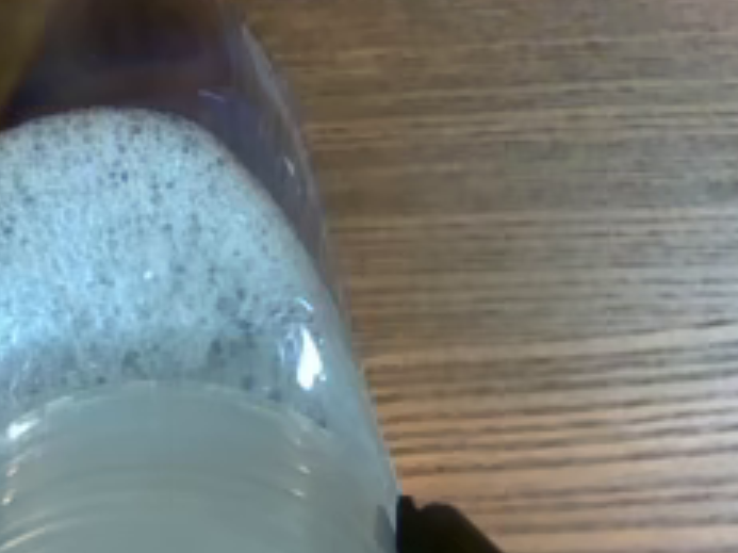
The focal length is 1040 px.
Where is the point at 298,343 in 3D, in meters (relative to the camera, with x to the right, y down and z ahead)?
(-0.006, 0.006, 0.089)

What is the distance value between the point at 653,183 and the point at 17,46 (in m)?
0.124

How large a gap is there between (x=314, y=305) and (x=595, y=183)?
5.01 inches

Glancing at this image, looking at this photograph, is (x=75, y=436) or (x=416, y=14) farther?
(x=416, y=14)

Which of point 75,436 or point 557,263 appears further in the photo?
point 557,263

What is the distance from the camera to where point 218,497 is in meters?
0.079

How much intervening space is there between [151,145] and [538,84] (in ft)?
0.406

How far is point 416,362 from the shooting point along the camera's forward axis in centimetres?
22.1

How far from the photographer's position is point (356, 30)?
0.618 feet

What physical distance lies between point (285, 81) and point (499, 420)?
0.087m

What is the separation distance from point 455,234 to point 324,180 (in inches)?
1.12

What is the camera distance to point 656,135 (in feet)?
0.675

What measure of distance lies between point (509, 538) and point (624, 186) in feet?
0.275

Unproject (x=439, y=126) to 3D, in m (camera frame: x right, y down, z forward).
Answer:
(0.013, -0.029, 0.199)

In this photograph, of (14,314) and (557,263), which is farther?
(557,263)

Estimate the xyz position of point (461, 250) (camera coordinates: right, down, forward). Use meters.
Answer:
(0.017, -0.005, 0.211)

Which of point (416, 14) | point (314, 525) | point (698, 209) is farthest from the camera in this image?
point (698, 209)

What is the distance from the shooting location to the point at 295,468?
0.083 meters

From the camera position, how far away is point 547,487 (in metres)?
0.239

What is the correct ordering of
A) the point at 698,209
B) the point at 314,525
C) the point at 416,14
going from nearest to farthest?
the point at 314,525, the point at 416,14, the point at 698,209

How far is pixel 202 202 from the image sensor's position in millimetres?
88

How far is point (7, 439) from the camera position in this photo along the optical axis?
8.2 centimetres

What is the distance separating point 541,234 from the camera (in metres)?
0.212
